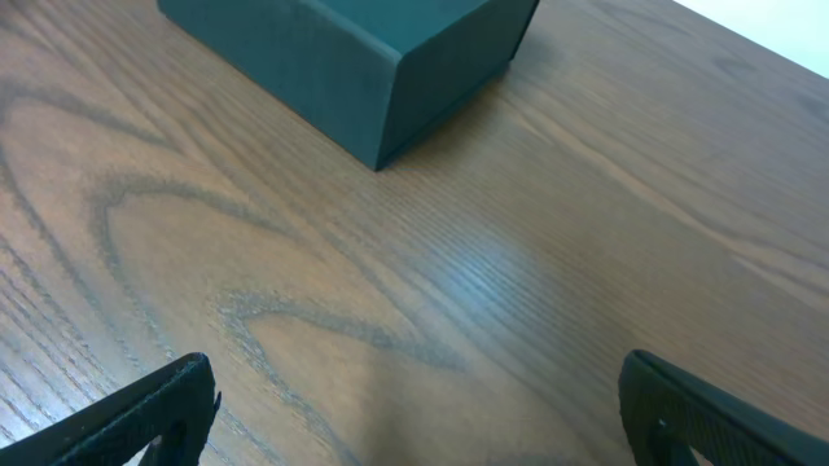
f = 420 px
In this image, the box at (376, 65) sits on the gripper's left.
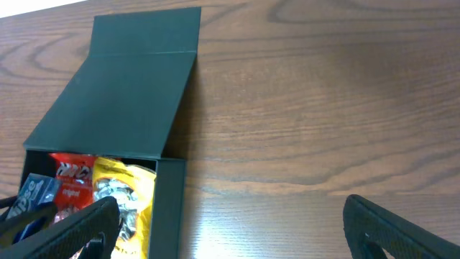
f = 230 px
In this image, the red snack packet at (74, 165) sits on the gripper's left.
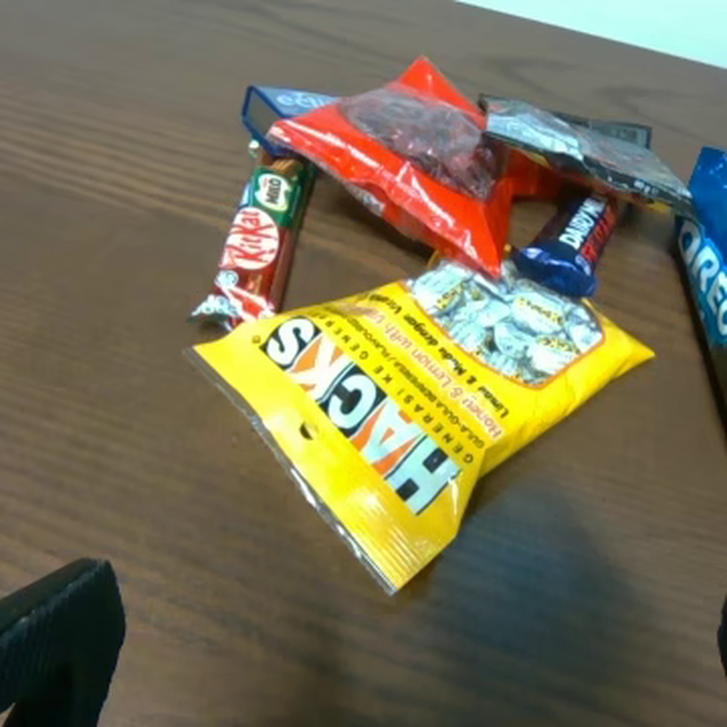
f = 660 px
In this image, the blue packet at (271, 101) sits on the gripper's left.
